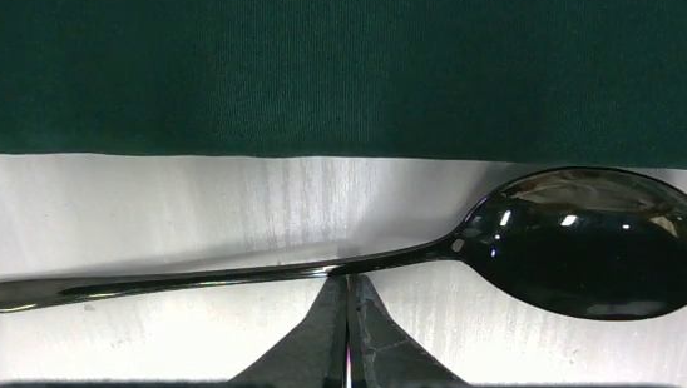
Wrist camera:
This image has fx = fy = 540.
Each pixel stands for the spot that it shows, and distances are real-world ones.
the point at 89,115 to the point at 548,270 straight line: 4.5 inches
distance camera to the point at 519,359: 6.0 inches
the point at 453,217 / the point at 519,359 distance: 2.0 inches
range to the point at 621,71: 4.1 inches
